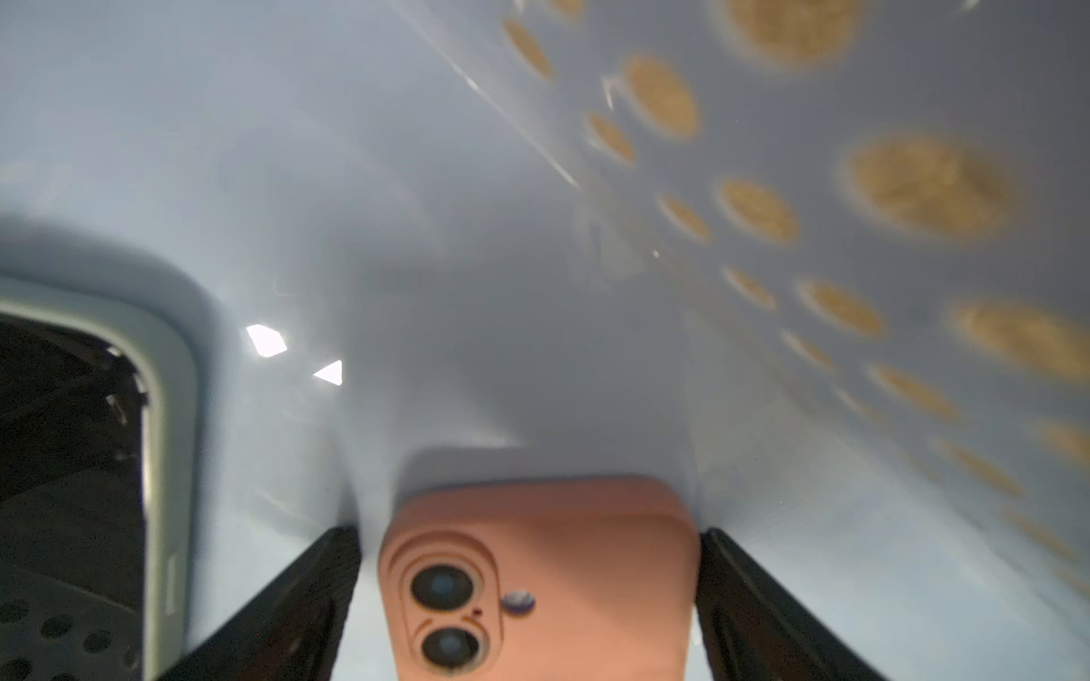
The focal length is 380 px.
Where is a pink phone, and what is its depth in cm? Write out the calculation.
Position in the image: (539, 580)
Opposite edges: (380, 579), (696, 579)
Apparent size = 696 - 380 = 316 px
Real size ≈ 7.0 cm
Distance = focal length * real size / apparent size = 380 * 7.0 / 316 = 8.4 cm
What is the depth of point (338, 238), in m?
0.071
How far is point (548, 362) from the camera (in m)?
0.083
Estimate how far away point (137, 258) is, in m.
0.067
